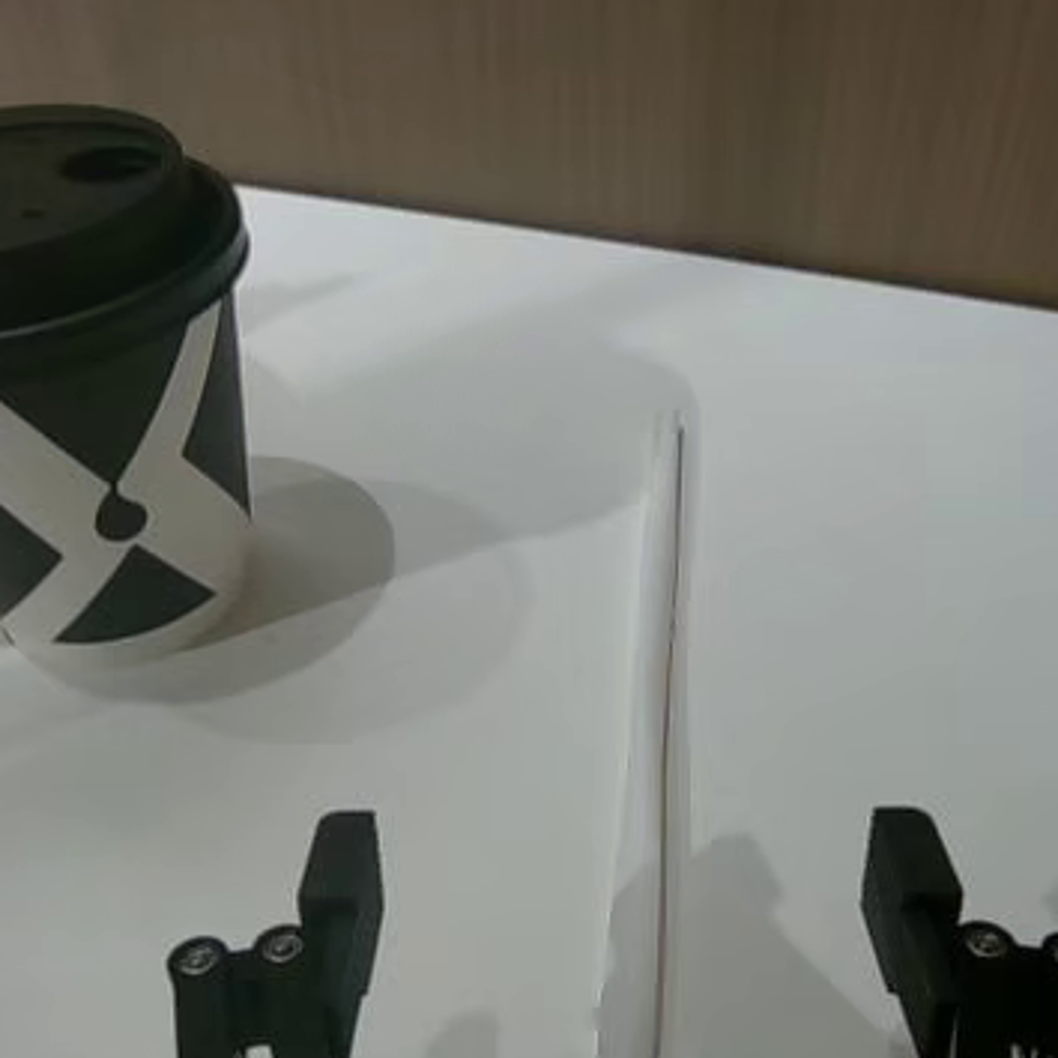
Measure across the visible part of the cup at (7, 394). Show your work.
Physical size ≈ 11.3 cm
Endpoints: (7, 112), (7, 638)
Size in the image = 638 - 112 = 526 px
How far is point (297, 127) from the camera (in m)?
0.451
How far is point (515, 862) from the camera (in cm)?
23.8
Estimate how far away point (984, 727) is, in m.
0.265
